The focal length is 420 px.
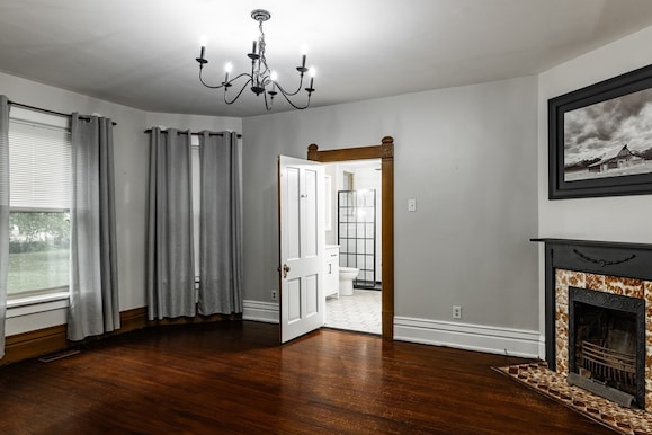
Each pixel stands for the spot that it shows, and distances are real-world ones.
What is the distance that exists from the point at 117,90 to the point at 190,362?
3.01 metres

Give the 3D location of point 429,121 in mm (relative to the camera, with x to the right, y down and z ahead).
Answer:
(1149, -1069, 4641)

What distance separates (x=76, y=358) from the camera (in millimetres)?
4146

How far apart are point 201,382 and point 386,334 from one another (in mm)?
2157

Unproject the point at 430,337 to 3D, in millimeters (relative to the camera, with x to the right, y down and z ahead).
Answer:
(1156, 1326, 4615)

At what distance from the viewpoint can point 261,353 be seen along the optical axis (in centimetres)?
430

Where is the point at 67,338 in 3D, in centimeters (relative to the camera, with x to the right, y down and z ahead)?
(-280, 131, 450)

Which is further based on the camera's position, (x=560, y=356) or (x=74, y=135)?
(x=74, y=135)

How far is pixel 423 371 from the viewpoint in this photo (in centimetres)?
378

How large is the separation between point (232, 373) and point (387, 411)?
4.89ft

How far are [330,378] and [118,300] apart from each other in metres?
2.93

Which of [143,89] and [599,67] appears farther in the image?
[143,89]

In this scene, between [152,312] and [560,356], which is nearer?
[560,356]

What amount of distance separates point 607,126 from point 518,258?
1.46 m

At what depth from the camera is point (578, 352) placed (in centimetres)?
352

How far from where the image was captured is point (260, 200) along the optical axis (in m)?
5.72

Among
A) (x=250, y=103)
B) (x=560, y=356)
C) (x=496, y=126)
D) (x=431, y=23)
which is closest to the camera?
(x=431, y=23)

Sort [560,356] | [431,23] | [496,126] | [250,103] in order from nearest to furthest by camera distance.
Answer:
1. [431,23]
2. [560,356]
3. [496,126]
4. [250,103]

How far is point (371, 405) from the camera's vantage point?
10.1 ft

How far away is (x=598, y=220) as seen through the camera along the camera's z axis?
3.55 m

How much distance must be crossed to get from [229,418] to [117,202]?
331 centimetres

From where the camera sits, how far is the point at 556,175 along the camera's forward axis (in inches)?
154

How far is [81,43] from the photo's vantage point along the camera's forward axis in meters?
3.33
